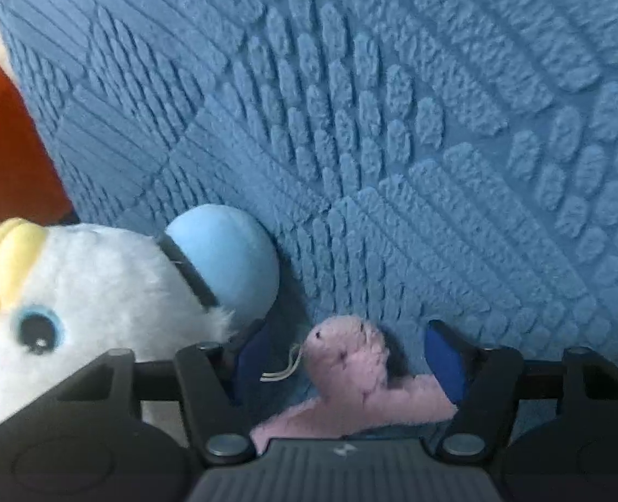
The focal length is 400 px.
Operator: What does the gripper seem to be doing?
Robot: picking up a soft toy
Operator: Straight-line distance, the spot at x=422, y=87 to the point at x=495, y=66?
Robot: approximately 2.1 centimeters
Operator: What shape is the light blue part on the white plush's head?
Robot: rounded, like a dome
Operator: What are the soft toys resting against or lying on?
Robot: The soft toys are on a blue textured fabric.
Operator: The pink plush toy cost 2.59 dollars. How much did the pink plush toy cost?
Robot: 2.59 dollars
